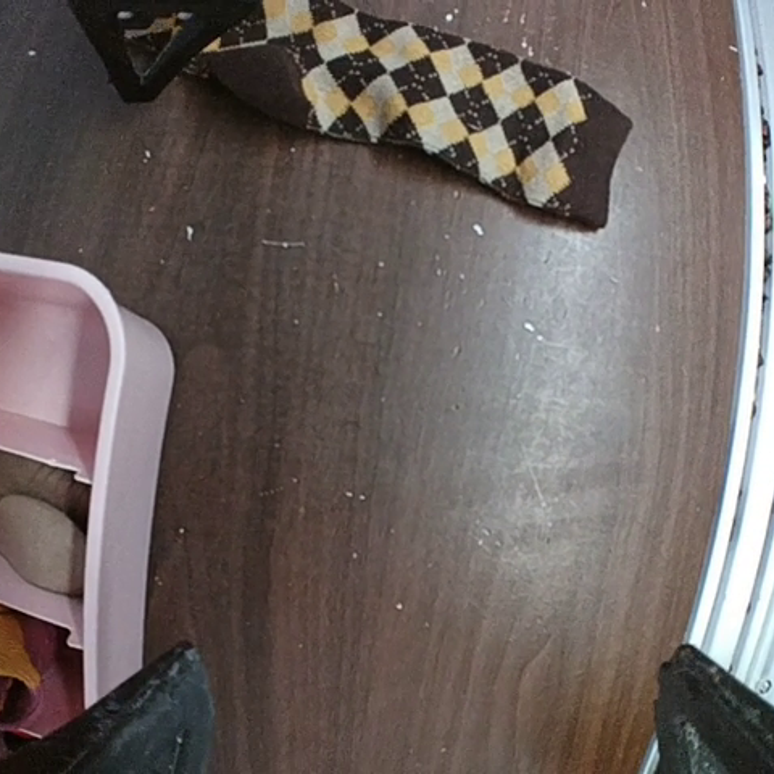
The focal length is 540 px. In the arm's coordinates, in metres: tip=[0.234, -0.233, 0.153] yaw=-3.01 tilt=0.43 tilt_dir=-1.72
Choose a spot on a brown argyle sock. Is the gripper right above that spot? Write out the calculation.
Brown argyle sock: pixel (344, 73)
Where the gripper would land: (393, 518)
Gap right in the picture ≈ -0.026 m
Gap up in the picture ≈ 0.209 m
Picture right, in the arm's axes = (cos(yaw), sin(yaw)) = (cos(-3.01), sin(-3.01)) = (-0.991, -0.131)
Picture up, in the arm's axes = (-sin(yaw), cos(yaw)) = (0.131, -0.991)
Move = gap right × picture right + gap up × picture up = -0.026 × (-0.991, -0.131) + 0.209 × (0.131, -0.991) = (0.053, -0.204) m
Goal = tip + move = (0.234, -0.233) + (0.053, -0.204) = (0.287, -0.437) m
Length of the move = √(0.053² + (-0.204)²) = 0.211 m
Lined up (within 0.02 m)? 0.211 ≥ 0.02, so no
